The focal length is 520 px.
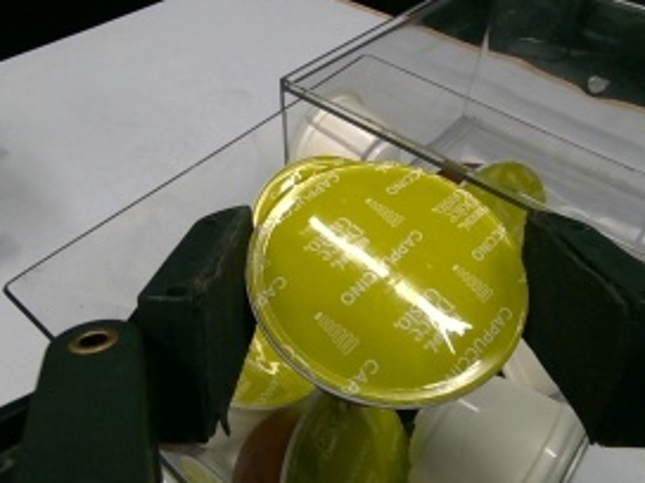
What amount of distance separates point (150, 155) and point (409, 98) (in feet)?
0.667

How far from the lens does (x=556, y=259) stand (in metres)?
0.084

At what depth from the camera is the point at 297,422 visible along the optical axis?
122 mm

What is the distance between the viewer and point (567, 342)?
3.19 inches

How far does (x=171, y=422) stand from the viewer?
0.076m

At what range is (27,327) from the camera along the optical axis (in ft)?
0.835

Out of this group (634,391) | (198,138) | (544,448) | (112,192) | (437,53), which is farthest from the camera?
(198,138)

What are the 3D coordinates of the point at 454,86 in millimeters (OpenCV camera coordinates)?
(86, -101, 328)

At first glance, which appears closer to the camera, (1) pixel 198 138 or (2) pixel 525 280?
(2) pixel 525 280

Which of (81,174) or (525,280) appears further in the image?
(81,174)

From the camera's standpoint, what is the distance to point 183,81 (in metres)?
0.407

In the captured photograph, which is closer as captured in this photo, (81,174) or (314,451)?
(314,451)

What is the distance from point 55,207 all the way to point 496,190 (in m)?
0.263

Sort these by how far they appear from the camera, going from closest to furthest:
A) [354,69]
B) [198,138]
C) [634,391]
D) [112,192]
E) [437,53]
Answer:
[634,391], [354,69], [437,53], [112,192], [198,138]

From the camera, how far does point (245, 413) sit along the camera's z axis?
0.462 feet

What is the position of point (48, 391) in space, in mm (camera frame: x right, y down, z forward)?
(-31, 17, 59)

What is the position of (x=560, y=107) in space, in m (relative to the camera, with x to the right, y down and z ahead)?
(0.154, -0.087, 0.323)

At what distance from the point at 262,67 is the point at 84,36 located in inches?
6.58

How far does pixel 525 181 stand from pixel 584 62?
0.524 feet

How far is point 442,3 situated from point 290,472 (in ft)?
0.774

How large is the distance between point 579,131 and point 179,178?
10.51 inches

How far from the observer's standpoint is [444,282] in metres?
0.088

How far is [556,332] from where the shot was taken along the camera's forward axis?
0.085 metres
